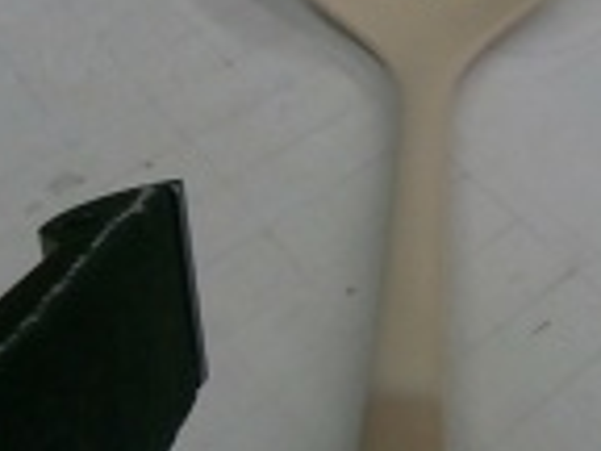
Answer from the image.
> i need the depth for the surface at <381, 302>
A rough figure will do. Tell me briefly.
21 centimetres from the camera.
> Tell me the distance from the viewpoint to the surface at <373, 323>. A rough figure will do. Tell me briefly.
Around 21 centimetres.
> How far into the scene is the surface at <273, 273>, counting from the camera? A rough figure will do. Tell me briefly.
It's roughly 22 centimetres from the lens.
> Tell me which of the surface at <131, 331> and the surface at <227, 110> sits nearer to the lens. Tell me briefly.
The surface at <131, 331> is the nearer one.
> Kindly provide the distance between the surface at <373, 323> and the surface at <340, 444>. A rough figure will do. Tell me briefly.
It comes to 3 centimetres.
